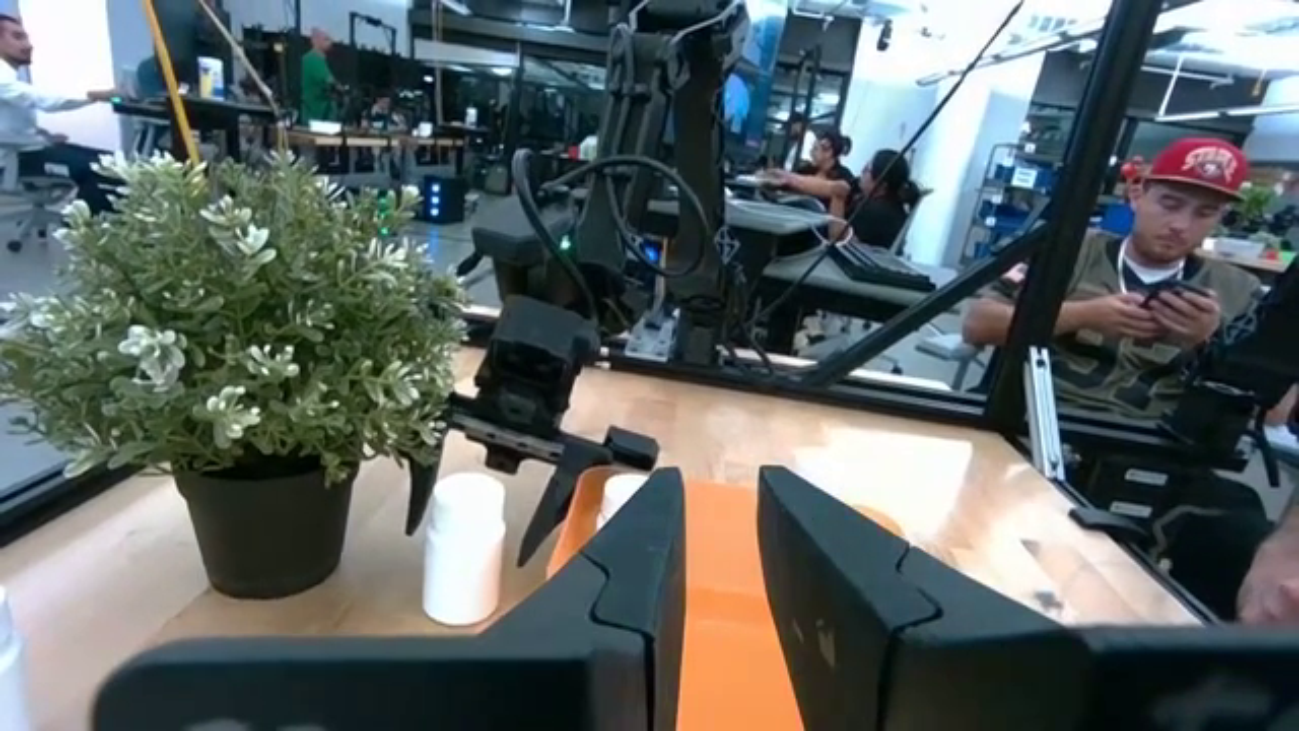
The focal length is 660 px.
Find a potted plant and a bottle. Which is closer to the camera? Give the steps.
Potted plant: pixel (232, 356), depth ≈ 24.9 cm
Bottle: pixel (467, 520), depth ≈ 31.6 cm
Compare the depths: 24.9 < 31.6
Closer: potted plant
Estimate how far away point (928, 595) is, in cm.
6.3
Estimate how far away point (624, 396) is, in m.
0.68
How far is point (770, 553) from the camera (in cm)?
9.6
